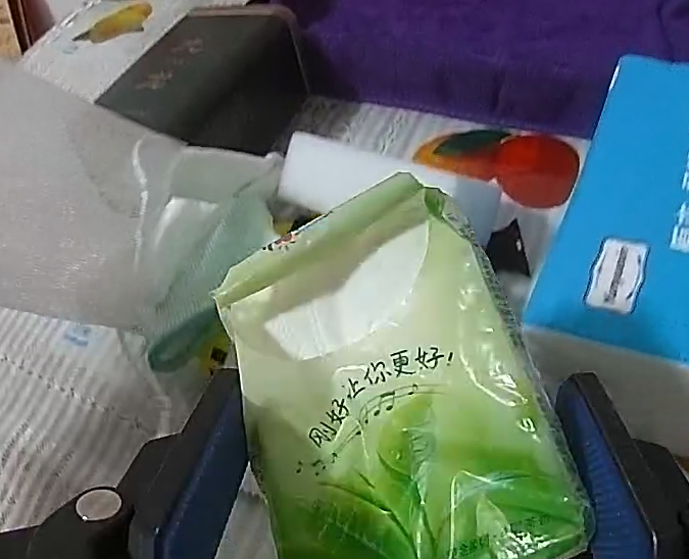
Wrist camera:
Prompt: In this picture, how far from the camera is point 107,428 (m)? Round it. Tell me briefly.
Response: The depth of point 107,428 is 0.25 m.

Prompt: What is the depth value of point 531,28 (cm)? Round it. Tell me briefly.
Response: The depth of point 531,28 is 37 cm.

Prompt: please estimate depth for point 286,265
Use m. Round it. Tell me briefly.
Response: Measured from the camera, point 286,265 is 0.12 m away.

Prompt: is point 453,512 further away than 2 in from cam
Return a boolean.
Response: true

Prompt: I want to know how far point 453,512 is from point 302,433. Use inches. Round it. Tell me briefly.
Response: The segment joining point 453,512 and point 302,433 has a length of 1 in.

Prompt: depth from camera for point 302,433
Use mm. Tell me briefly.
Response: Along the camera's viewing axis, point 302,433 is 108 mm out.

